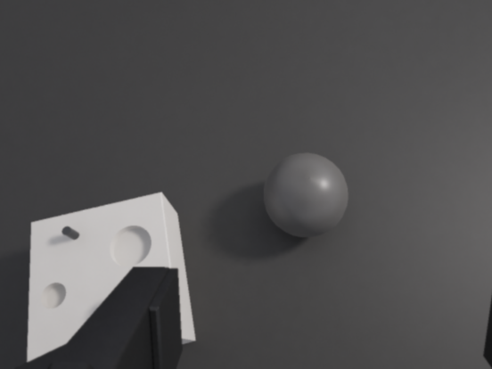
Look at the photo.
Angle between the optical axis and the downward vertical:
23 deg
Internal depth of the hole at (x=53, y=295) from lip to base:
0.5 centimetres
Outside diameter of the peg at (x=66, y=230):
0.4 centimetres
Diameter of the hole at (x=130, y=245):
1.9 centimetres
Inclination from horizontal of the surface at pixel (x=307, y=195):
23 deg
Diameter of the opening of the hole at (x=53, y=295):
1.1 centimetres
